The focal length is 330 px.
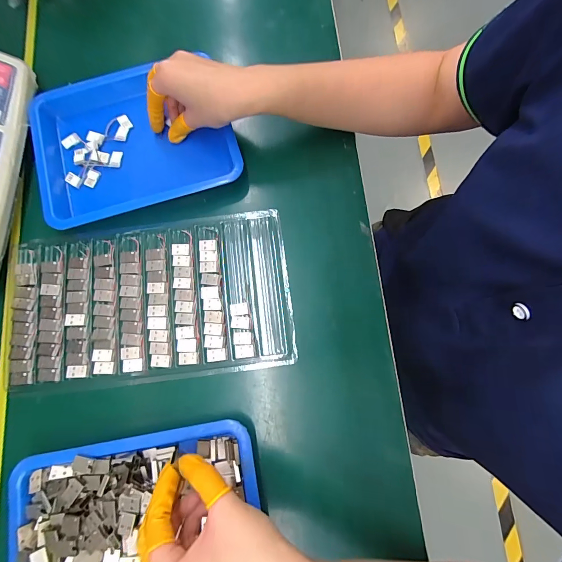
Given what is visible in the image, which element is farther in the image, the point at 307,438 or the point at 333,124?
the point at 333,124

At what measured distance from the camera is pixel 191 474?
241 mm

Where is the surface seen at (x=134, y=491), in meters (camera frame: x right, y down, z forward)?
(-0.125, 0.180, 0.280)

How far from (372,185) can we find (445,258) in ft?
2.97

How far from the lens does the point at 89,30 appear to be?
19.93 inches

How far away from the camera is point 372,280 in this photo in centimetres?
34.3

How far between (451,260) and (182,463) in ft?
0.84

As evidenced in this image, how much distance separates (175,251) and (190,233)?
1.02 inches

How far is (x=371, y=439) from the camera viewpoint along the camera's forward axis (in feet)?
1.04

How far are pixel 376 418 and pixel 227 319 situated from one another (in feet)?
0.58

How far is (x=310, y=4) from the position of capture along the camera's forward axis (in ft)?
1.39

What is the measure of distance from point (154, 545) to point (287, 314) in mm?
206

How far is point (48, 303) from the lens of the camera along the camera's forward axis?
342 millimetres

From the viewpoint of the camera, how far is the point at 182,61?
0.30m

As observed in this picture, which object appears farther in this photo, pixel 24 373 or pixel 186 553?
pixel 24 373

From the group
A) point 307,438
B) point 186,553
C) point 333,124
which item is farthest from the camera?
point 333,124

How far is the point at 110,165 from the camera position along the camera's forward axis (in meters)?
0.38

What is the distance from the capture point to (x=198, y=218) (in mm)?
364

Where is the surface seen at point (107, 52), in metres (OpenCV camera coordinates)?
(-0.284, -0.375, 0.537)

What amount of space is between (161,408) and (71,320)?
0.13 meters

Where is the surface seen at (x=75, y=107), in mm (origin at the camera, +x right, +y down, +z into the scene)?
(-244, -206, 389)

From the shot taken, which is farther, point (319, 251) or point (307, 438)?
point (319, 251)

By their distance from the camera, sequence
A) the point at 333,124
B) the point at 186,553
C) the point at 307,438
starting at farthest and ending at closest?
1. the point at 333,124
2. the point at 307,438
3. the point at 186,553
